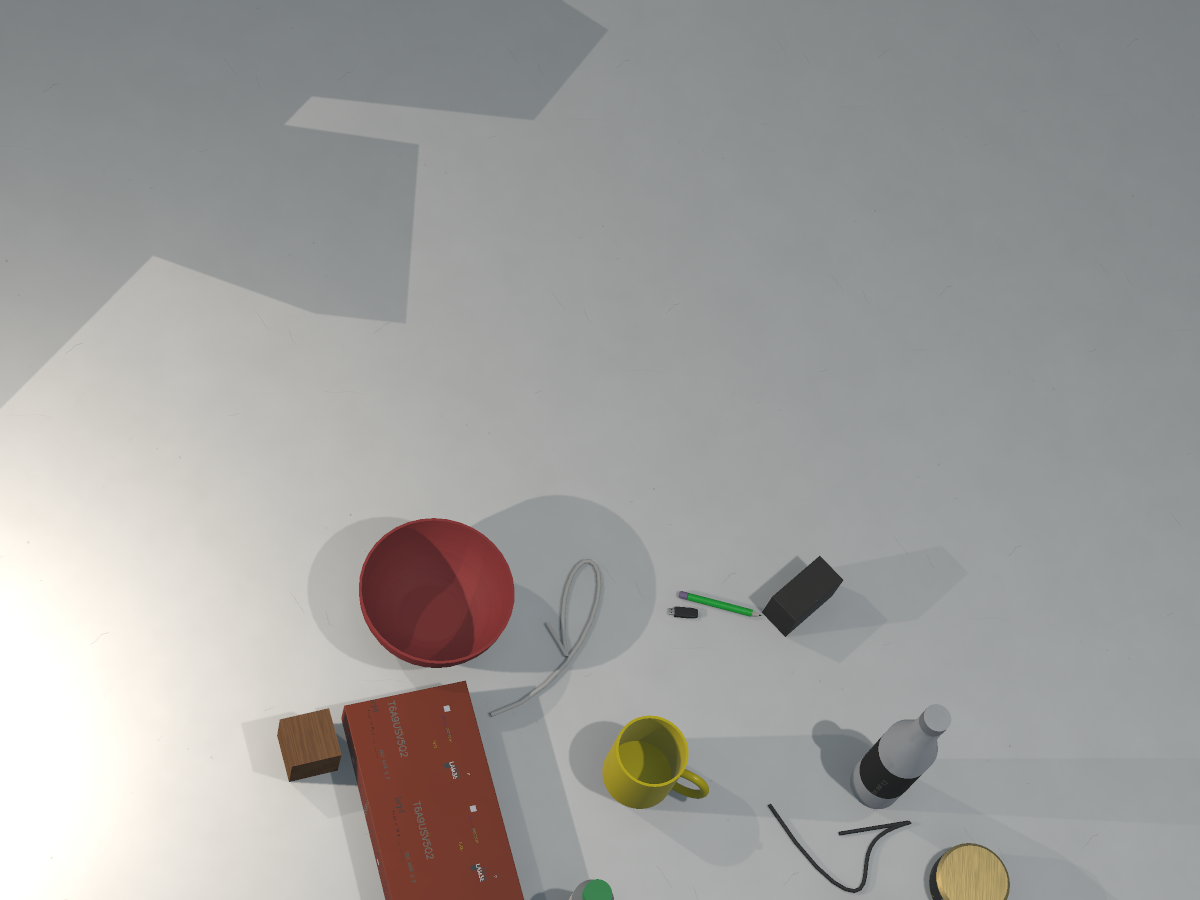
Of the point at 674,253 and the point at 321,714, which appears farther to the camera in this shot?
the point at 674,253

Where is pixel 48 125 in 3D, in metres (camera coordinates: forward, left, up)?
(2.799, 0.669, 0.394)

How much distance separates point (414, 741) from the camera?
2500 mm

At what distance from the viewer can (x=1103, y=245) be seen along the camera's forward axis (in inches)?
118.16

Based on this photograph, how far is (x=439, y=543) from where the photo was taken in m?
2.613

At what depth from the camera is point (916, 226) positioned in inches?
116.61

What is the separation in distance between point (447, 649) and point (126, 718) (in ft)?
1.181

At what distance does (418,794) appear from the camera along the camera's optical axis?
247.6cm

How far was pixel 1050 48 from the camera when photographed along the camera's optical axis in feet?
10.257

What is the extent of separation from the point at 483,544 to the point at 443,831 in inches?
12.98

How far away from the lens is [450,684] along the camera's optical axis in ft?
8.319

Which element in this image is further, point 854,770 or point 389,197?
point 389,197

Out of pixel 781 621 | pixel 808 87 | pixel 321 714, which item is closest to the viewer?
pixel 321 714

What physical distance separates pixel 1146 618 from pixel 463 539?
83.6 centimetres

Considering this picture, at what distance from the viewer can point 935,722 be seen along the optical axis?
7.922 feet

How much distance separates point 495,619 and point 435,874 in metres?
0.302

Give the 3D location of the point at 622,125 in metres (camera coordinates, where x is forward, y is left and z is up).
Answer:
(2.948, -0.029, 0.415)

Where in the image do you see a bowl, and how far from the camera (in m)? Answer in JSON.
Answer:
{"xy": [436, 592], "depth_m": 2.623}
